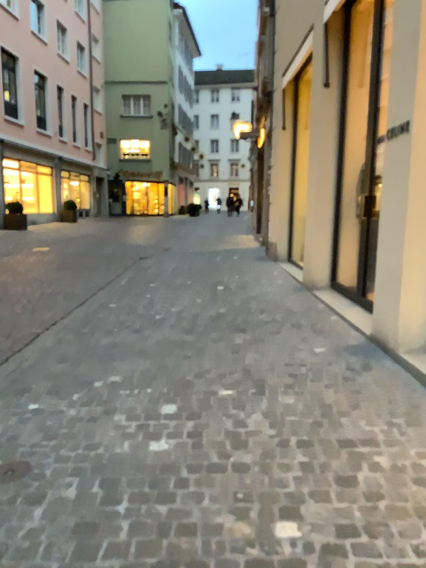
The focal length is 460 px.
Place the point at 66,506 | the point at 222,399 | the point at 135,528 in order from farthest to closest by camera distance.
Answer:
the point at 222,399
the point at 66,506
the point at 135,528

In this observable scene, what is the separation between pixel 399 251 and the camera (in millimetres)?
3504

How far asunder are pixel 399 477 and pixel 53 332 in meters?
3.38

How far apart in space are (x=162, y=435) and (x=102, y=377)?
3.30ft

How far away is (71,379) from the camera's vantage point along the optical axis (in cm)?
329

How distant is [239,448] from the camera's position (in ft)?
7.59

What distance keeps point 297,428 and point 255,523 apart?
2.66 ft

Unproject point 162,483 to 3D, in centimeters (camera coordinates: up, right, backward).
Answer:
(-90, -22, -202)

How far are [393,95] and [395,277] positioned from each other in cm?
134

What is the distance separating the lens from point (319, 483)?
2.01m

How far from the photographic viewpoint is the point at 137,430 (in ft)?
8.24

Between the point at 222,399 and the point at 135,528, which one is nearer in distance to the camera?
the point at 135,528

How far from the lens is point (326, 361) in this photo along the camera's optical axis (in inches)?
141

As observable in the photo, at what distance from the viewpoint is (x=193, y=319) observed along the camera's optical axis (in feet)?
16.0

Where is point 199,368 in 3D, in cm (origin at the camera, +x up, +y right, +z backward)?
(-68, -9, -348)

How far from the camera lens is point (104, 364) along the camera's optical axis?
3602 millimetres

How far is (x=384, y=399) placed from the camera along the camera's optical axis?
2879mm

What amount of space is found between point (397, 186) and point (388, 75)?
809mm

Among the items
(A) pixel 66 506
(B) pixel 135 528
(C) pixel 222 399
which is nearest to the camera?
(B) pixel 135 528

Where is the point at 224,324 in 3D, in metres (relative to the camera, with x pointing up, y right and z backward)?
(-0.47, 0.12, -4.70)

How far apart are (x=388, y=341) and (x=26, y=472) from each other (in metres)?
2.69
